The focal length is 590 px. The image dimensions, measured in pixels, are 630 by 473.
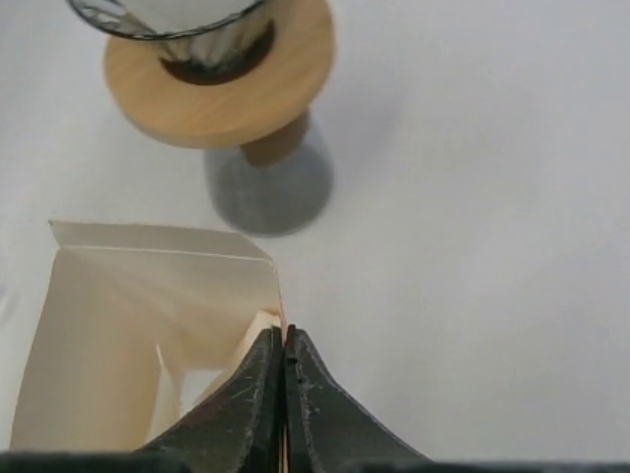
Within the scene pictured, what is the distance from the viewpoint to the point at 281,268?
39.6 cm

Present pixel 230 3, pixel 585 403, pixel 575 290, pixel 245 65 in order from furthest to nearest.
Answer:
1. pixel 575 290
2. pixel 585 403
3. pixel 245 65
4. pixel 230 3

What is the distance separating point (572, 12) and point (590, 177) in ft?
0.507

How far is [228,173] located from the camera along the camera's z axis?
436 millimetres

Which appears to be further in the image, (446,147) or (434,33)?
(434,33)

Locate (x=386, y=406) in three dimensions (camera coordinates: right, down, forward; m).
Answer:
(0.042, 0.101, 0.345)

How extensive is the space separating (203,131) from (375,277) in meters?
0.161

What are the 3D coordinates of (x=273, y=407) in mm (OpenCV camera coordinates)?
(-7, 27, 93)

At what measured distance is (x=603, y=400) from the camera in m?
0.334

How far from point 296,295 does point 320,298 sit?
0.016m

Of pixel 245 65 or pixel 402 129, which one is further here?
pixel 402 129

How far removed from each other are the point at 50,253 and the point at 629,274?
1.283 feet

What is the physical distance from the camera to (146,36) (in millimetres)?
241

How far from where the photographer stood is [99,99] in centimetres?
48.5

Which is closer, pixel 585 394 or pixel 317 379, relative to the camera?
pixel 317 379

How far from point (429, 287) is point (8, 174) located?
336mm

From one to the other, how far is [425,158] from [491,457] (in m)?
0.205

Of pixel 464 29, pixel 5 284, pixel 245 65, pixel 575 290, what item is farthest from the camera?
pixel 464 29

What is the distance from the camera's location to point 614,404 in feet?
1.091

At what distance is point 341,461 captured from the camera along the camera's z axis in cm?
6.9

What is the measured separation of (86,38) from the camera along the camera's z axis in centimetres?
52.1

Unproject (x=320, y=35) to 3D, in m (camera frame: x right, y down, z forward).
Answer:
(0.002, -0.100, 0.298)

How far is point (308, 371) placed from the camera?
0.108m
